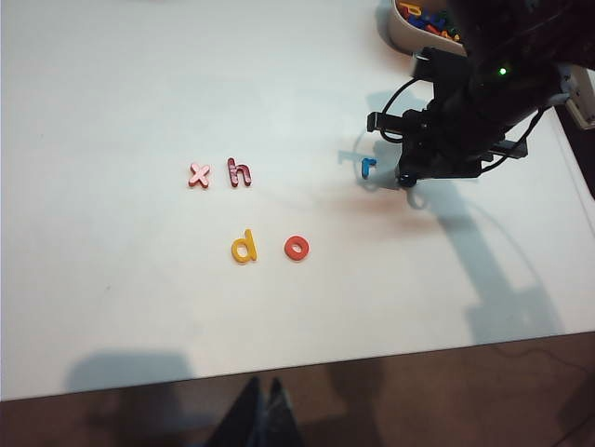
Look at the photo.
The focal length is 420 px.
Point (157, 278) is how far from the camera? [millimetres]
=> 389
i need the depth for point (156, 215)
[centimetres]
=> 41.0
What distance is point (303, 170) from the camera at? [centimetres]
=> 47.1
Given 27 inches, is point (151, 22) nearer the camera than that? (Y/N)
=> Y
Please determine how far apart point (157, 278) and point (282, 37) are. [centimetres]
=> 33.8
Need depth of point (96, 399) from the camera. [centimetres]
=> 103.0
